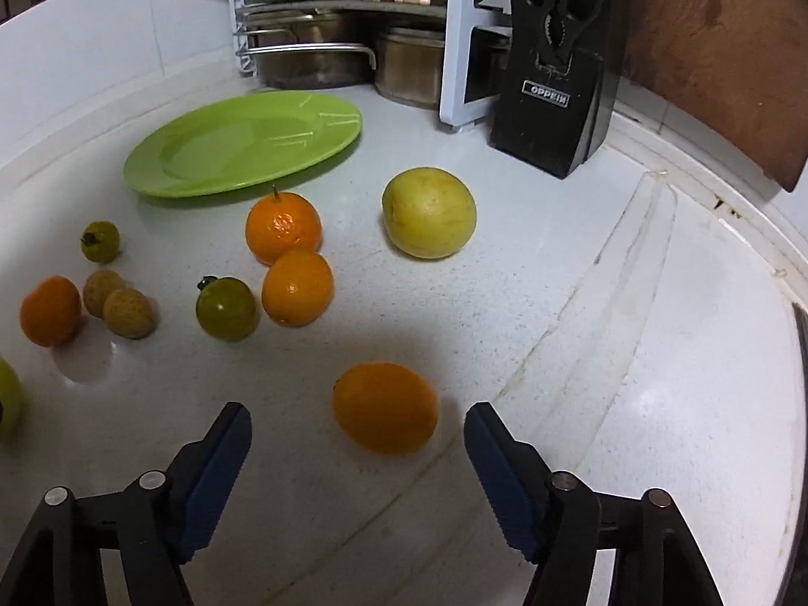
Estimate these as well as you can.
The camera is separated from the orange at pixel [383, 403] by 11.6 centimetres.
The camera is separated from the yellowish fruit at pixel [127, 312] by 15.2 centimetres.
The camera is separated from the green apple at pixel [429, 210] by 16.8 centimetres.
